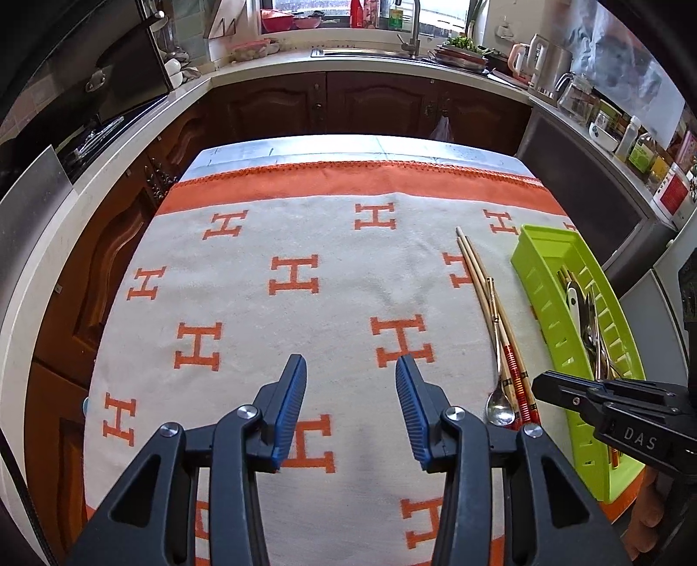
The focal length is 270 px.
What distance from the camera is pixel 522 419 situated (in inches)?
6.74

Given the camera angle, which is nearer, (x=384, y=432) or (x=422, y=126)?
(x=384, y=432)

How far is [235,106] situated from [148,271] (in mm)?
685

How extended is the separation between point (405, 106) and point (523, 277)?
742 millimetres

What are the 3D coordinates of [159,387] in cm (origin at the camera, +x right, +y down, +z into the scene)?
(-16.2, 8.0, 18.0)

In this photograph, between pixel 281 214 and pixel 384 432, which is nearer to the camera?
pixel 384 432

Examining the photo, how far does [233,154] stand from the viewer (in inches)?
15.42

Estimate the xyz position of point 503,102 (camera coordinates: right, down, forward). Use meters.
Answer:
(0.553, -0.686, 0.641)

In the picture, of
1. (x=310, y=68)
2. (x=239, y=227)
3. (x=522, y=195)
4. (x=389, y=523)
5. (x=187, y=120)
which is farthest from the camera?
(x=310, y=68)

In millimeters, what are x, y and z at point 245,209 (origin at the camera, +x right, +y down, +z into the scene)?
(-124, -105, 300)

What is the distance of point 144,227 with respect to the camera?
384 mm

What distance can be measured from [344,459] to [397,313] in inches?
5.04

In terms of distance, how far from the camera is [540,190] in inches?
14.73

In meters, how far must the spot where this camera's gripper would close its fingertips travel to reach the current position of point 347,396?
0.071

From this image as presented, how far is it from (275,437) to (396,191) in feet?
1.048

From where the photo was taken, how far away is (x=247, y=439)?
70mm

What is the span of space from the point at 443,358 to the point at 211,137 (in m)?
0.842

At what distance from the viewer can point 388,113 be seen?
0.718 meters

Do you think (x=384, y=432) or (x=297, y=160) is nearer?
(x=384, y=432)

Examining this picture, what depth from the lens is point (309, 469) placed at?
0.158m

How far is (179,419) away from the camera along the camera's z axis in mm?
168

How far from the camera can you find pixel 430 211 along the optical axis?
30.6cm

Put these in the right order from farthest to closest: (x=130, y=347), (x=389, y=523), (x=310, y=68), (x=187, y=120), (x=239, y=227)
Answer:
(x=310, y=68) > (x=187, y=120) > (x=239, y=227) > (x=130, y=347) > (x=389, y=523)

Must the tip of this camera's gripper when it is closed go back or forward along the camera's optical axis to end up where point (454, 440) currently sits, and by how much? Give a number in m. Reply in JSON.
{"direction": "back", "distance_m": 0.062}

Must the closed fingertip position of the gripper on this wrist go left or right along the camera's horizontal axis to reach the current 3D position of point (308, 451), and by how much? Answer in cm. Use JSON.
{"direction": "left", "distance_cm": 2.7}

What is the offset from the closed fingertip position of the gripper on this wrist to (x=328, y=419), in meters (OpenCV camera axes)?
(-0.013, 0.055, 0.049)

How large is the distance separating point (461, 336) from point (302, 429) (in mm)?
153
